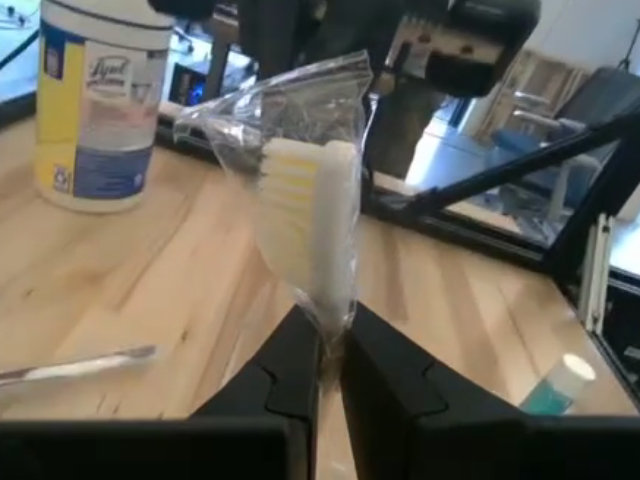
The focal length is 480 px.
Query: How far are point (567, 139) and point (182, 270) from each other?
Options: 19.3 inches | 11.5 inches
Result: 19.3 inches
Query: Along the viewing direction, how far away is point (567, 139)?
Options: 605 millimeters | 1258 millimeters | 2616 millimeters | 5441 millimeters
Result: 605 millimeters
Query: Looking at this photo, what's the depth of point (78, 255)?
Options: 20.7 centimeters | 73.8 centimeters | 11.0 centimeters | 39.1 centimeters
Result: 39.1 centimeters
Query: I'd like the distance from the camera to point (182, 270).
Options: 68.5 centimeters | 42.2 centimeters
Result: 42.2 centimeters
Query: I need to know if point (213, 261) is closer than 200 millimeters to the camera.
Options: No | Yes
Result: No
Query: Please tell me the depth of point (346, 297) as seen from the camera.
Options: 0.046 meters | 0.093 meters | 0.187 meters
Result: 0.093 meters
